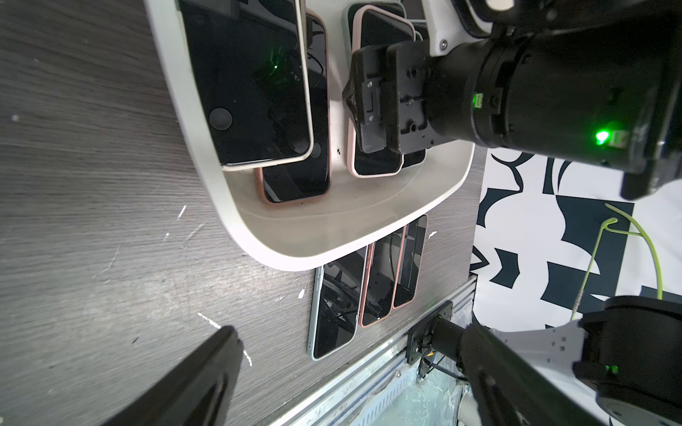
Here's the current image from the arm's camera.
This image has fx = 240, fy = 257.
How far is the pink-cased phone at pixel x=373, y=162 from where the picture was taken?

26.8 cm.

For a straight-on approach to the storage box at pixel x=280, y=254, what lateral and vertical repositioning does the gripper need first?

Left by 3.7 cm / up by 0.5 cm.

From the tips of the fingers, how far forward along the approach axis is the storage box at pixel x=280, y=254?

4.5 cm.

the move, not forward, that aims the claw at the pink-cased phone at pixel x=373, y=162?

Right by 3.0 cm / up by 0.7 cm.

